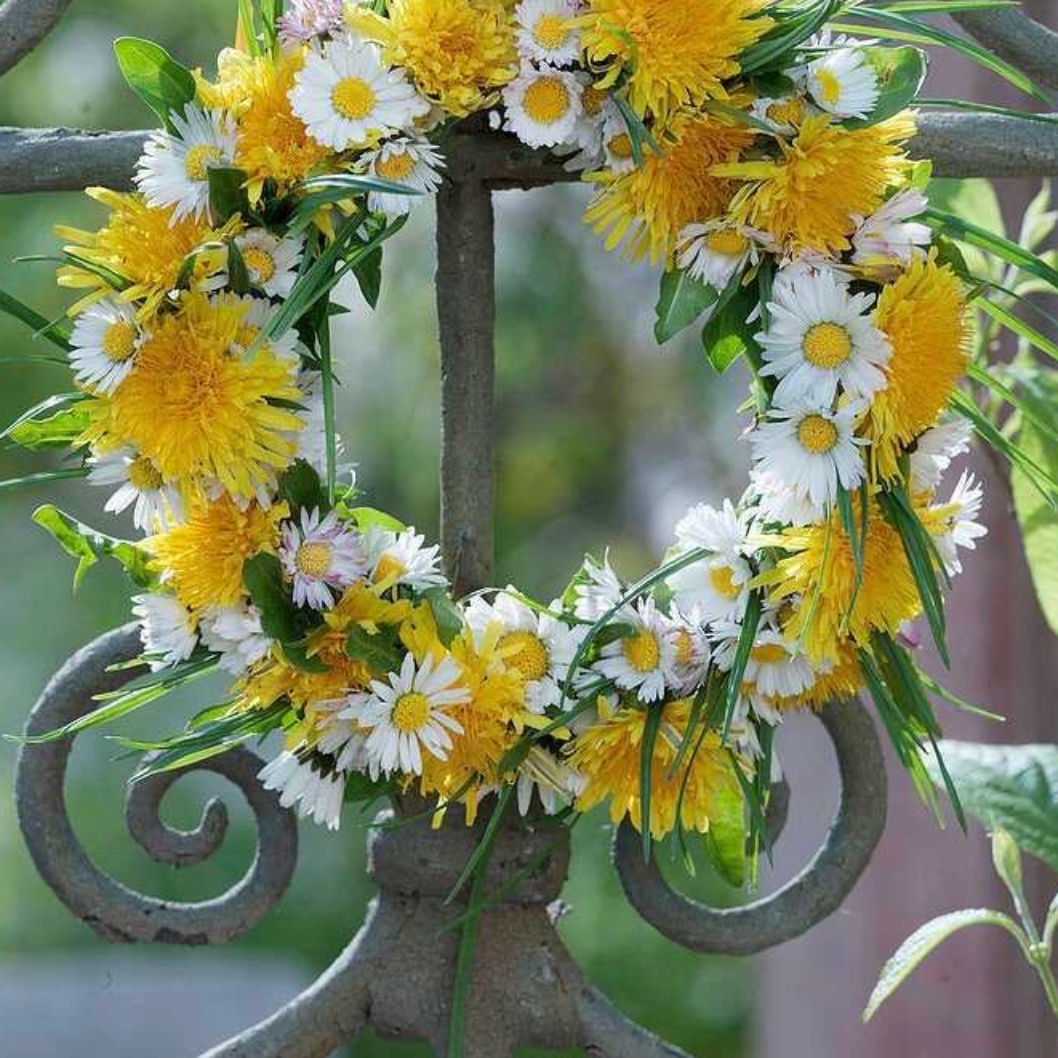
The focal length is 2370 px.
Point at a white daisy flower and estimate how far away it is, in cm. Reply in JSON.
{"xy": [823, 340], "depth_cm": 38.6}
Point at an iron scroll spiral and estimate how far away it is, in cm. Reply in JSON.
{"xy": [144, 820], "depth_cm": 43.3}
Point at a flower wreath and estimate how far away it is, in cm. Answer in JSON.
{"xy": [677, 184], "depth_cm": 40.1}
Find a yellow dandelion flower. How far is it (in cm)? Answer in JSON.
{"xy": [665, 5], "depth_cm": 38.6}
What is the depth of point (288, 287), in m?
0.39
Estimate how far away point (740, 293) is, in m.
0.40
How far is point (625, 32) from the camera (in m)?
0.38
